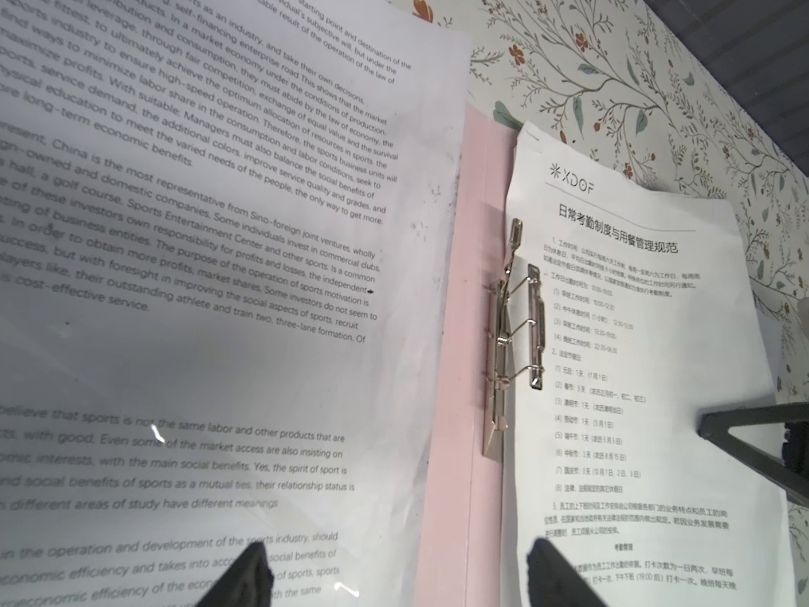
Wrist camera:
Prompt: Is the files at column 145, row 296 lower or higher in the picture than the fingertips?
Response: In the picture, the files at column 145, row 296 appears higher than the fingertips.

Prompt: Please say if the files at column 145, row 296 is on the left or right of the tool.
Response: Left, judging by the image.

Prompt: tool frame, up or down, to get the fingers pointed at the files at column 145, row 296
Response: It's up in the gripper's frame.

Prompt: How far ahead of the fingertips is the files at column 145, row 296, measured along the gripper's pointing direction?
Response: 7.3 cm.

